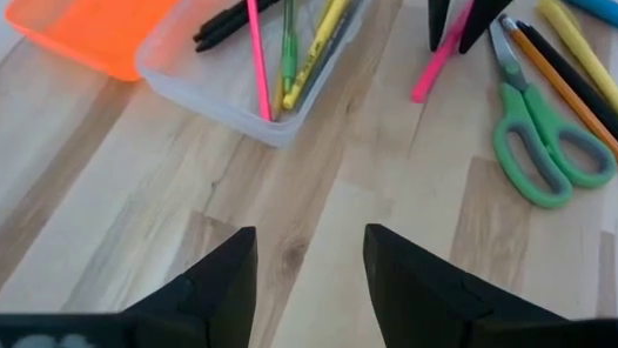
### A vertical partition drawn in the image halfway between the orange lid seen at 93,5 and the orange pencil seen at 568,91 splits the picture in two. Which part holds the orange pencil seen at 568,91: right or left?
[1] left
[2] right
2

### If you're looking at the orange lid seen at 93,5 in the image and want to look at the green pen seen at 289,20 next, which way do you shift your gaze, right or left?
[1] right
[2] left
1

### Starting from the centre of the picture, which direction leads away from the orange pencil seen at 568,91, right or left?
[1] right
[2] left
2

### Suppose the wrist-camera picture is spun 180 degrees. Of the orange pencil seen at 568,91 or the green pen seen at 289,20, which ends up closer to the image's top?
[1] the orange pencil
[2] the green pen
1

